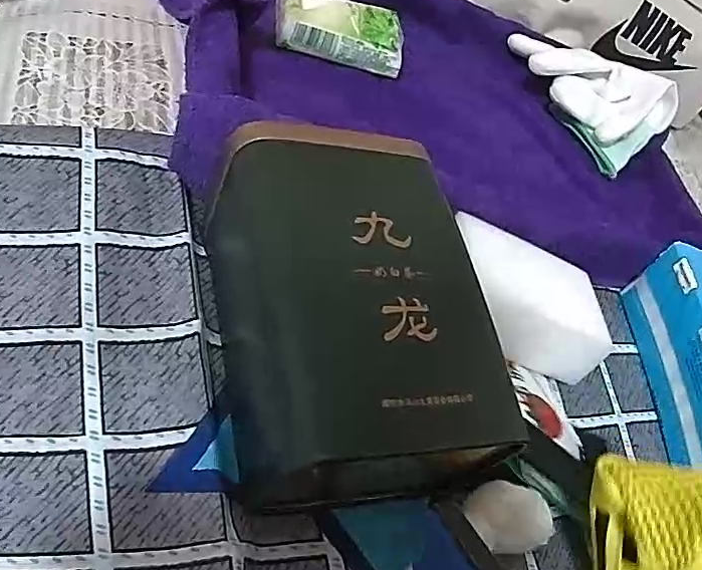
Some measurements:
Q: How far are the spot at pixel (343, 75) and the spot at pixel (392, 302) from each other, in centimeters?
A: 20.4 cm.
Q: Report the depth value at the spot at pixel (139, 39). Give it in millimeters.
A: 308 mm.
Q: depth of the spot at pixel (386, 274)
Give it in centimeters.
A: 18.7 cm.
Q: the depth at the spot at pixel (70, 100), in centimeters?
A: 26.4 cm.
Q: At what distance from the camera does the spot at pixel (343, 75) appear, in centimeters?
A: 34.2 cm.
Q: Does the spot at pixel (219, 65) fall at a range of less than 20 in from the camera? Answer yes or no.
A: Yes.
